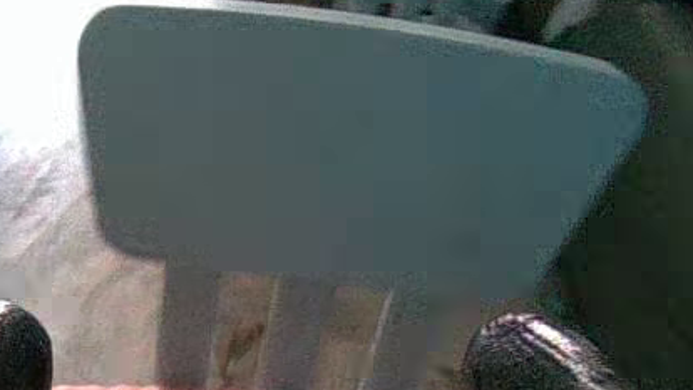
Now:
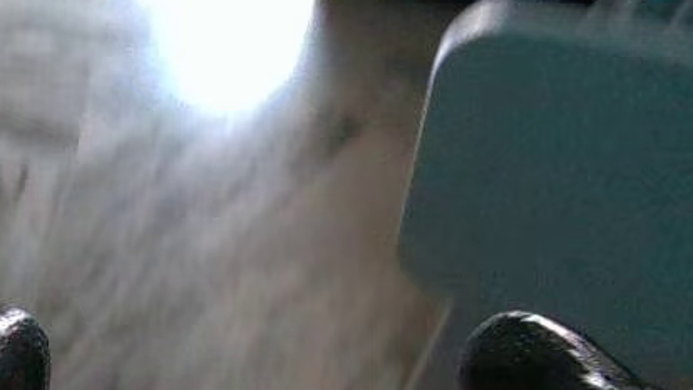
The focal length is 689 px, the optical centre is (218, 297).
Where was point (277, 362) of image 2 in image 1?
[95, 350]
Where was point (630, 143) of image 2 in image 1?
[254, 97]
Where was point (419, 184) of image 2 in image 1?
[97, 161]
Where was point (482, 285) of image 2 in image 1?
[181, 242]
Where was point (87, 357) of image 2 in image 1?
out of view
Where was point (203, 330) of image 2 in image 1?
hidden
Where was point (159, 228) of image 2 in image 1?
out of view
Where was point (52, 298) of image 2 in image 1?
out of view
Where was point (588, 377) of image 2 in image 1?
on the gripper
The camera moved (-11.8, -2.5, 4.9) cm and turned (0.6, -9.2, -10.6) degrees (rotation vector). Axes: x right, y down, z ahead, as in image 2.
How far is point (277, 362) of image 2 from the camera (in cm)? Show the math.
In image 1: (95, 350)
Lens distortion: small
Without the rotation = (95, 350) rotated by (-0.6, 9.2, 10.6) degrees = (198, 343)
Shift in x = 198 - 277 = -79 px
Pixels from centre = 198 - 218 = -20 px
Depth = (focal length * move right - pixels from centre * move ahead) / shift = (689 * (-11.8) - (-20) * 4.9) / (-79) = (-8130.2 - (-98)) / (-79) = -8032.2 / (-79) = 101.7 cm
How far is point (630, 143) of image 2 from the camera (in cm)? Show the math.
In image 1: (254, 97)
Lens distortion: small
Without the rotation = (254, 97) rotated by (-0.6, 9.2, 10.6) degrees = (403, 120)
Shift in x = 403 - 630 = -227 px
Pixels from centre = 403 - 218 = 185 px
Depth = (focal length * move right - pixels from centre * move ahead) / shift = (689 * (-11.8) - 185 * 4.9) / (-227) = (-8130.2 - 906.5) / (-227) = -9036.7 / (-227) = 39.8 cm
